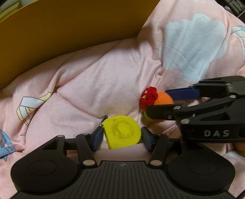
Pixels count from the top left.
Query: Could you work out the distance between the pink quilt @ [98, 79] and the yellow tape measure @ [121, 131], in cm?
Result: around 7.2 cm
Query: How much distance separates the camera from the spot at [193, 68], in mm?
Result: around 150 mm
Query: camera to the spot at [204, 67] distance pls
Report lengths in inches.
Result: around 5.7 in
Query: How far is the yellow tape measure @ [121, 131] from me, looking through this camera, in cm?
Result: around 13.4 cm
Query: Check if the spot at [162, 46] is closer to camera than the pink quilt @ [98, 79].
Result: no
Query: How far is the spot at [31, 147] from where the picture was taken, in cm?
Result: around 10.0 cm
